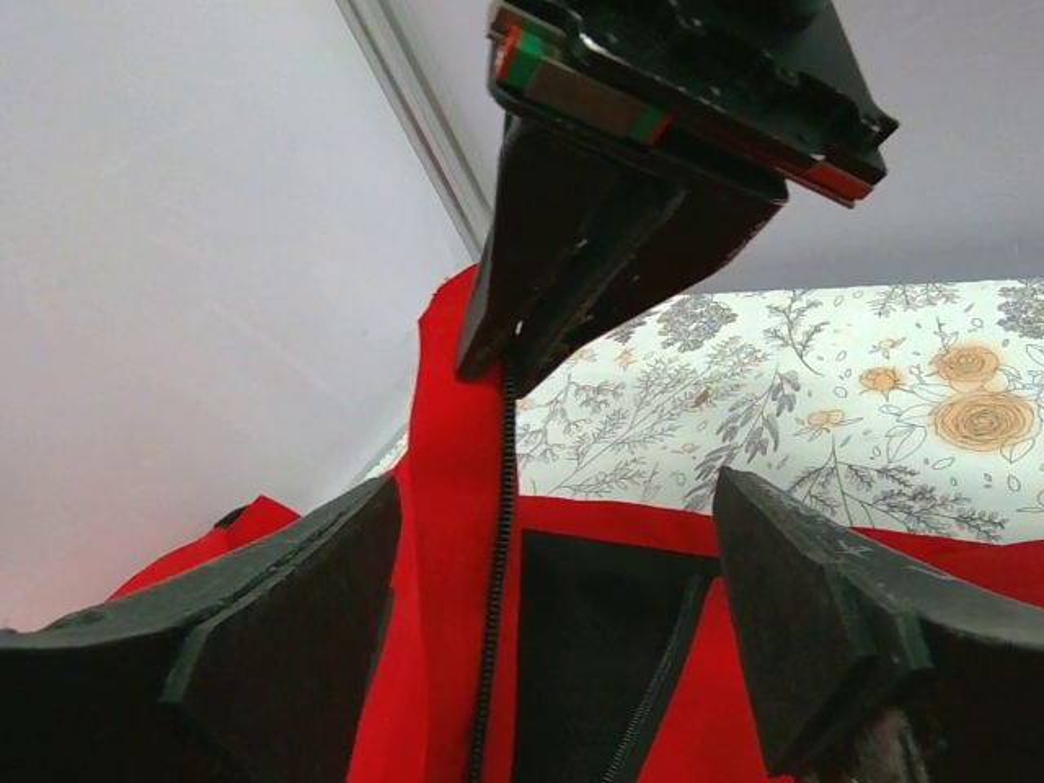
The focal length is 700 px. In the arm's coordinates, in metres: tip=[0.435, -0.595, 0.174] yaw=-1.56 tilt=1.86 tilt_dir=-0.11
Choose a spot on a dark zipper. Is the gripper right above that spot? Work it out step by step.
Dark zipper: at (659, 689)
Where the gripper would land: below the picture
Gap right in the picture ~ -0.017 m
Gap up in the picture ~ 0.045 m
Picture right, in the arm's axes = (cos(yaw), sin(yaw)) = (cos(-1.56), sin(-1.56)) = (0.011, -1.000)
Picture up, in the arm's axes = (-sin(yaw), cos(yaw)) = (1.000, 0.011)
Move = gap right * picture right + gap up * picture up = -0.017 * (0.011, -1.000) + 0.045 * (1.000, 0.011) = (0.045, 0.017) m
Goal = tip + move = (0.435, -0.595) + (0.045, 0.017) = (0.480, -0.578) m
Distance to move = sqrt(0.045**2 + 0.017**2) = 0.048 m
Lined up (within 0.02 m)? 0.048 >= 0.02, so no
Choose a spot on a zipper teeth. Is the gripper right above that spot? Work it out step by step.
Zipper teeth: at (697, 579)
Where the gripper would land: below the picture
Gap right in the picture ~ 0.005 m
Gap up in the picture ~ 0.092 m
Picture right, in the arm's axes = (cos(yaw), sin(yaw)) = (cos(-1.56), sin(-1.56)) = (0.011, -1.000)
Picture up, in the arm's axes = (-sin(yaw), cos(yaw)) = (1.000, 0.011)
Move = gap right * picture right + gap up * picture up = 0.005 * (0.011, -1.000) + 0.092 * (1.000, 0.011) = (0.092, -0.004) m
Goal = tip + move = (0.435, -0.595) + (0.092, -0.004) = (0.527, -0.599) m
Distance to move = sqrt(0.092**2 + (-0.004)**2) = 0.092 m
Lined up (within 0.02 m)? 0.092 >= 0.02, so no
